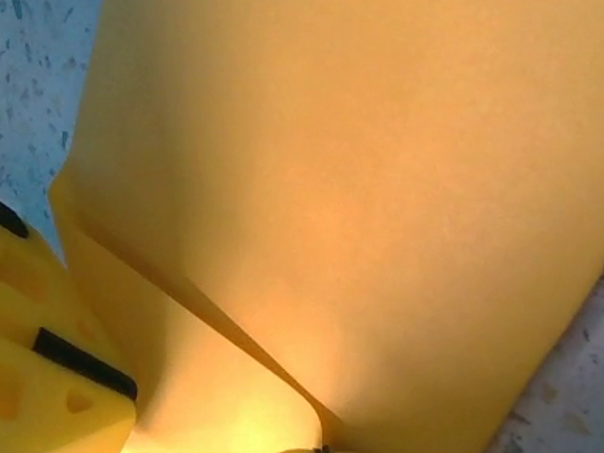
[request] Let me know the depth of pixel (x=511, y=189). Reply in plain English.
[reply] From the viewpoint of this photo, pixel (x=511, y=189) is 7.1 centimeters away.
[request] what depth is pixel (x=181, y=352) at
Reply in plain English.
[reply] From where the picture was taken, pixel (x=181, y=352) is about 10.7 centimeters away.
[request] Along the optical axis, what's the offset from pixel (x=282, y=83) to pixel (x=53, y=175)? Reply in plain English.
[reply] The front-to-back separation from pixel (x=282, y=83) back to pixel (x=53, y=175) is 3.9 centimeters.
